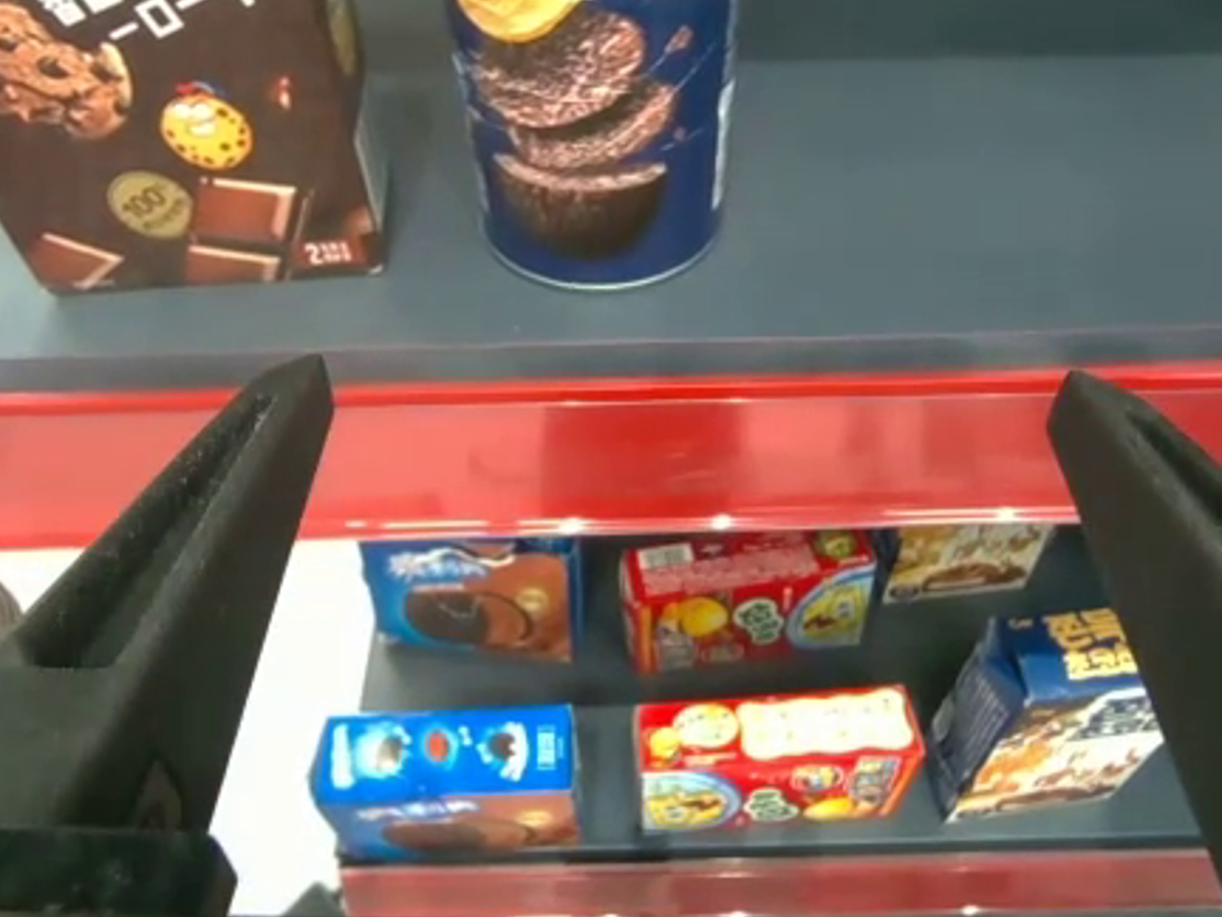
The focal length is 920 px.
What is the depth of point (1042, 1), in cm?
29.1
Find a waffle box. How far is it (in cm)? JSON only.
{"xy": [128, 60], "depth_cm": 16.3}
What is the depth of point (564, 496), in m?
0.203
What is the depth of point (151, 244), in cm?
19.4
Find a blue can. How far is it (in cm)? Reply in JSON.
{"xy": [589, 9], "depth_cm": 15.6}
